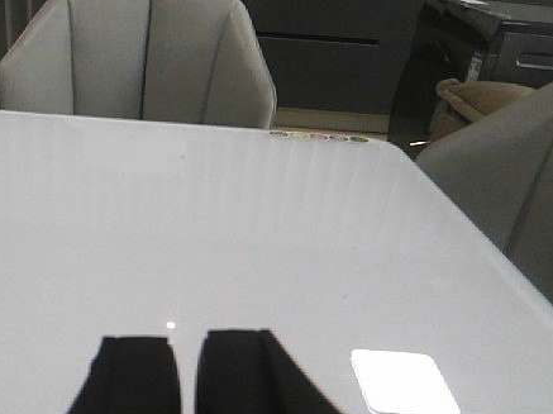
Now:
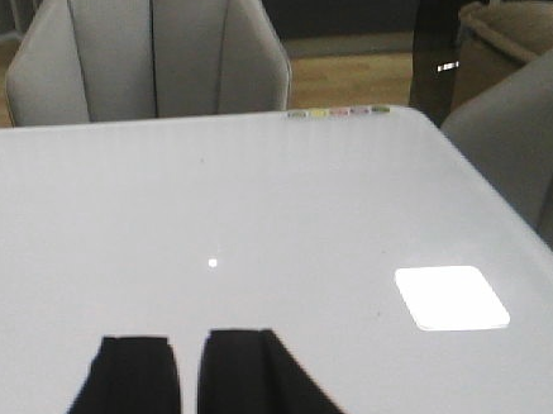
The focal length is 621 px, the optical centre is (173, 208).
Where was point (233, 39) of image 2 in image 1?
[224, 64]
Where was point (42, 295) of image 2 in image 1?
[7, 244]
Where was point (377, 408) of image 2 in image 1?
[335, 374]
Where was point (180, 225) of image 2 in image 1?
[155, 205]
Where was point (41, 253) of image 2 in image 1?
[11, 210]
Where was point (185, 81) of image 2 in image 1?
[172, 100]
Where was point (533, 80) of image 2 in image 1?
[506, 123]
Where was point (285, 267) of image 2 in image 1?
[255, 250]
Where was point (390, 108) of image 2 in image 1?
[368, 139]
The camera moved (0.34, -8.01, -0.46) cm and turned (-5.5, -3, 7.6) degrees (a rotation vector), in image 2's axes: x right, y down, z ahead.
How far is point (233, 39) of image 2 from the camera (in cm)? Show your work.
In image 1: (224, 64)
Lens distortion: small
Without the rotation = (224, 64) rotated by (5.5, 3, -7.6) degrees = (235, -9)
Parallax in y = -9 − 39 = -48 px
Pixels from centre = -9 − 208 = -217 px
Depth = (focal length × move down − pixels from centre × move ahead) ÷ parallax = (621 × (-8.01) − (-217) × (-0.46)) ÷ (-48) = (-4974.21 − 99.82) ÷ (-48) = -5074.03 ÷ (-48) = 105.7 cm
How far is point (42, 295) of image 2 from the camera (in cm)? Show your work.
In image 1: (7, 244)
Lens distortion: small
Without the rotation = (7, 244) rotated by (5.5, 3, -7.6) degrees = (44, 204)
Parallax in y = 204 − 295 = -91 px
Pixels from centre = 204 − 208 = -4 px
Depth = (focal length × move down − pixels from centre × move ahead) ÷ parallax = (621 × (-8.01) − (-4) × (-0.46)) ÷ (-91) = (-4974.21 − 1.84) ÷ (-91) = -4976.05 ÷ (-91) = 54.7 cm
